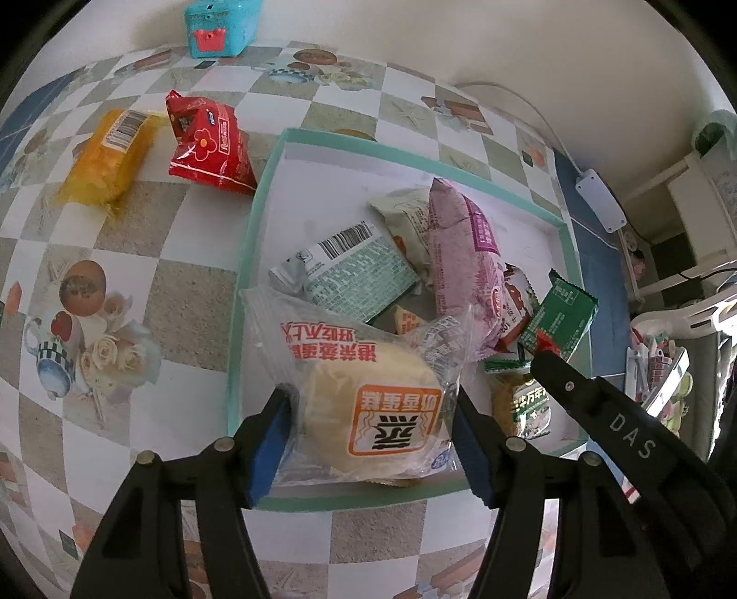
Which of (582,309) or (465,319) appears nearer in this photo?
(465,319)

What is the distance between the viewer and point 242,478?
6.4cm

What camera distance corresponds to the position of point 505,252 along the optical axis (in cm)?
23.2

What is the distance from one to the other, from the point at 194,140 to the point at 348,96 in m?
0.187

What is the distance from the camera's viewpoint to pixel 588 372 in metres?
0.209

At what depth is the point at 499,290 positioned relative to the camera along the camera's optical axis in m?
0.137

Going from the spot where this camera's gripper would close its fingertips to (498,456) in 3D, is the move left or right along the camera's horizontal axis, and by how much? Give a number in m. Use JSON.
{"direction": "right", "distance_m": 0.040}

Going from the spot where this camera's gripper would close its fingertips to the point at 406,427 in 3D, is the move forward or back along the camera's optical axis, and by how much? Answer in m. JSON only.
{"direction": "back", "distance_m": 0.035}

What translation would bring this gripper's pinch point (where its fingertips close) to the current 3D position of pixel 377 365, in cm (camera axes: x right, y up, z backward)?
(0.4, 1.8, 3.6)

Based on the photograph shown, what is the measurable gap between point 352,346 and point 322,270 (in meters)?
0.060

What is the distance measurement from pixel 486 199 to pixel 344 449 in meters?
0.237

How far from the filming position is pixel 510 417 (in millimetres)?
174

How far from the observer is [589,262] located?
29.9 centimetres

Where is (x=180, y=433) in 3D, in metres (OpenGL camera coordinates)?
(-0.109, -0.068, -0.128)

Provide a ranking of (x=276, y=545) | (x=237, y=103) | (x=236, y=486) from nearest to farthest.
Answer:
1. (x=236, y=486)
2. (x=276, y=545)
3. (x=237, y=103)

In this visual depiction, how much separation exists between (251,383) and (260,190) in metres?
0.111

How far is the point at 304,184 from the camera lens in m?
0.183

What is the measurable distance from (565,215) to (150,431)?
485 mm

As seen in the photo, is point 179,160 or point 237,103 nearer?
point 179,160

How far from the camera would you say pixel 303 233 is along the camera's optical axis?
0.176 m

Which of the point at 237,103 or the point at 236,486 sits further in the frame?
the point at 237,103

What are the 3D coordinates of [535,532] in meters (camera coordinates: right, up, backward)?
(0.037, -0.048, -0.041)

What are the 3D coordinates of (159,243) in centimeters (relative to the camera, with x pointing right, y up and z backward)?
(-13.7, 4.8, -14.5)

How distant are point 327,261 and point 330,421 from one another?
0.278ft

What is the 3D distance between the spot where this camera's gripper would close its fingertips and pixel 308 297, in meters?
0.057

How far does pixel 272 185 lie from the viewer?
0.564 feet

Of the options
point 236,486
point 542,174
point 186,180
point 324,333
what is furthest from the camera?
point 542,174
